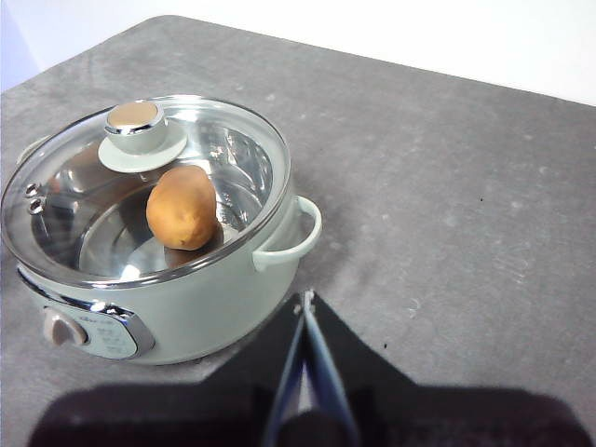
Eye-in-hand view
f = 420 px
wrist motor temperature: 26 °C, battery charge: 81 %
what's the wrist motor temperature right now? the wrist motor is at 26 °C.
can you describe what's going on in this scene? a pale electric pot with a clear glass lid sits on the left side of a dark grey surface, and there's a brown potato-like item inside it. the gripper is at the bottom of the view, and the right side of the surface is mostly empty.
how far past the surface at (346, 359) is the orange-brown potato seen at (183, 208), depth-wise Roughly 29.4 centimeters.
How far away does the lid seen at (224, 140) sit from the point where this was shot? Roughly 43.6 centimeters.
Tell me how far into the scene the surface at (70, 314) sits, measured from the camera. Roughly 30.6 centimeters.
quick check: the surface at (243, 75) or the surface at (440, 266) closer to cam? The surface at (440, 266).
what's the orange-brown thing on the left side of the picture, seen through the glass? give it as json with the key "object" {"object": "potato"}
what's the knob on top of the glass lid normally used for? it's used to grip the lid so you can lift it off or put it back on.
